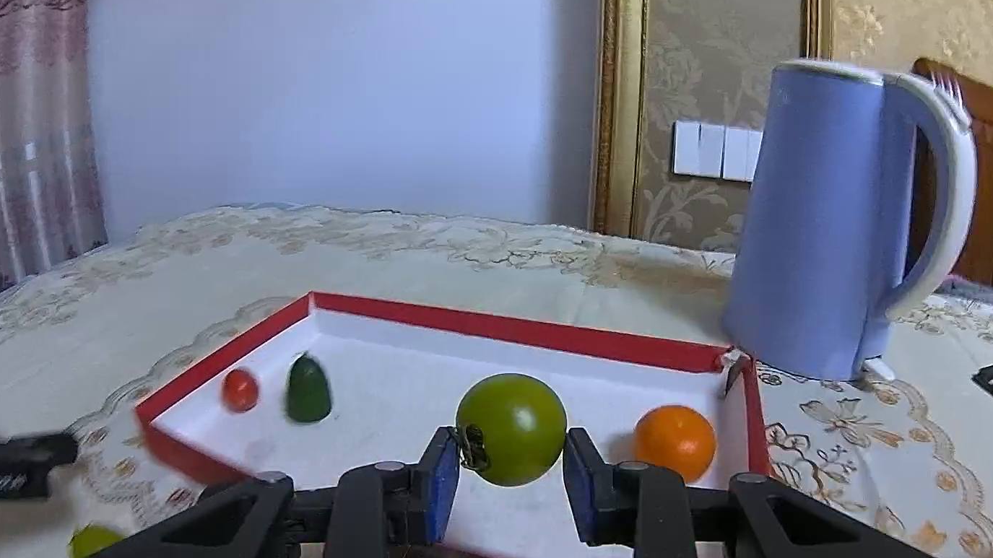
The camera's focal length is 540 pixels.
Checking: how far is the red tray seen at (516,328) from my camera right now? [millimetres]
363 mm.
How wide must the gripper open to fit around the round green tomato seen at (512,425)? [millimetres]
28 mm.
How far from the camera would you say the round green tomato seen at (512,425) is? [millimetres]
130 mm.
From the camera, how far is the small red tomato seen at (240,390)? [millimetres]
302 mm.
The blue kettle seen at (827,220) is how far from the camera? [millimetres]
328 mm.
